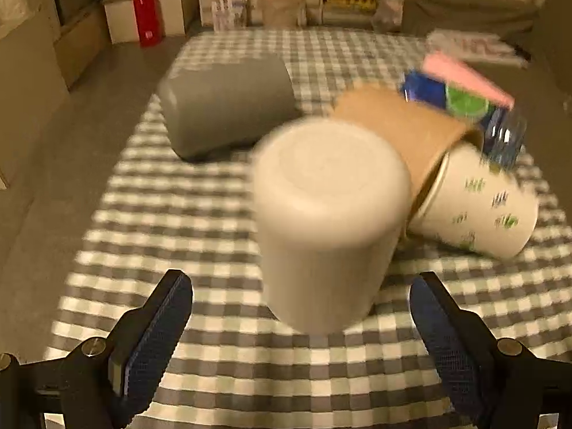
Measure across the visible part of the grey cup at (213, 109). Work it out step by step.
Real span ≈ 10.3 cm
Edges: (164, 123), (293, 89)
Span in the image = √((293 - 164)² + (123 - 89)²) = 133 px
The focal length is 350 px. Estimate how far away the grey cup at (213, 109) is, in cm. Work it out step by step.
Distance from the camera = focal length × real span / span in the image = 350 × 10.3 / 133 = 27.1 cm
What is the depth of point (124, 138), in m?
1.130
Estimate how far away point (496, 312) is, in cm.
19.2
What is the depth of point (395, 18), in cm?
178.0
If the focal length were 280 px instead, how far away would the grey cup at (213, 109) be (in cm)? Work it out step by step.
Distance from the camera = focal length × real span / span in the image = 280 × 10.3 / 133 = 21.7 cm
